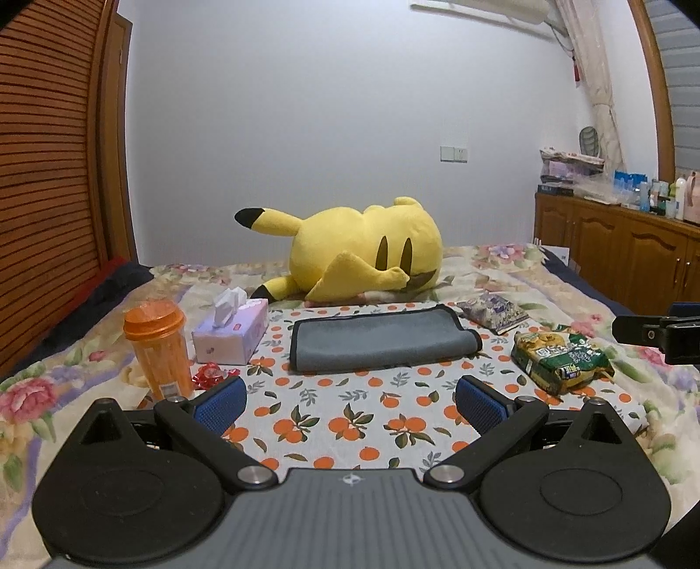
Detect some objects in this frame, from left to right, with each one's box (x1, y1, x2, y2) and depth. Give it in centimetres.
1. orange plastic cup: [123, 300, 193, 400]; 31.8 cm
2. pink tissue box: [192, 299, 268, 365]; 47.0 cm
3. red candy wrapper: [192, 362, 240, 390]; 42.8 cm
4. yellow Pikachu plush toy: [235, 197, 443, 303]; 67.5 cm
5. gray cloth mat: [290, 305, 482, 372]; 53.7 cm
6. white wall switch: [440, 146, 455, 162]; 168.7 cm
7. white wall switch: [454, 148, 467, 162]; 169.2 cm
8. green snack bag: [511, 332, 614, 396]; 38.1 cm

